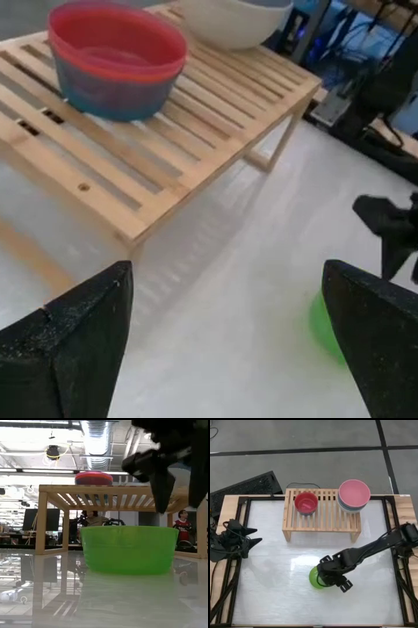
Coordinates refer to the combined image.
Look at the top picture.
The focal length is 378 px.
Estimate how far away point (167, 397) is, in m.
0.366
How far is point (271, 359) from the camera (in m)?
0.422
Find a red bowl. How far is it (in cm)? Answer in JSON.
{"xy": [120, 52], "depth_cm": 36.3}
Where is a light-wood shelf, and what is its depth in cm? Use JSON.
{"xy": [111, 138], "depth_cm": 32.1}
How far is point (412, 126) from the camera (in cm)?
275.9
